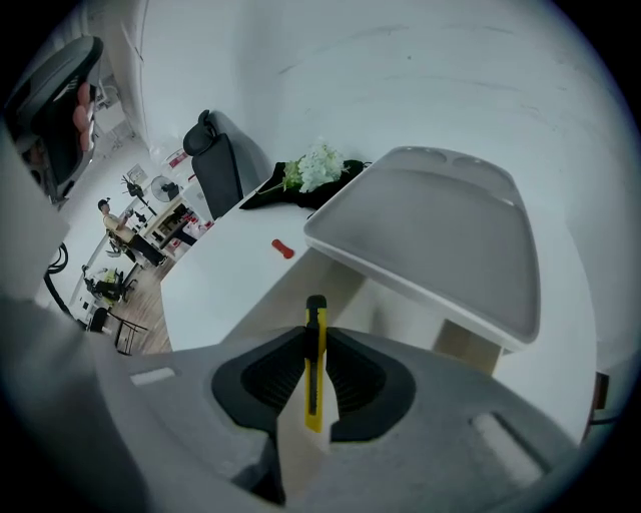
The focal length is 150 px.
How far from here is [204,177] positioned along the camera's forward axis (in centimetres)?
73.2

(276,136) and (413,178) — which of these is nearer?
(413,178)

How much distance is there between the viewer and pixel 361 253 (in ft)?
0.343

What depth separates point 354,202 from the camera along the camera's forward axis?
0.145 metres

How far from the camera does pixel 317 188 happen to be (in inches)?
11.53

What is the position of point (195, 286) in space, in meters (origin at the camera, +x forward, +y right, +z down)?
(0.278, -0.273, 0.070)

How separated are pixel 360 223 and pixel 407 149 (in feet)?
0.667

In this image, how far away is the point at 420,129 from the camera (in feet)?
0.723

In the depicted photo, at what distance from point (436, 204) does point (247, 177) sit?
85.8cm

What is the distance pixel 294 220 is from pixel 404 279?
263 mm

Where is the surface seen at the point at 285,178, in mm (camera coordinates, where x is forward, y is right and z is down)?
(351, -82, -188)

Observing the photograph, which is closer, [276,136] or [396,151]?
[396,151]

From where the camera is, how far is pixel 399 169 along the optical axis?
0.166 metres

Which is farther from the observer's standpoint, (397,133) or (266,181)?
(266,181)

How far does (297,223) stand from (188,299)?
28.8 cm

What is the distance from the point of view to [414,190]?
0.132 metres

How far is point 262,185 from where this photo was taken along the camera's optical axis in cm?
46.6
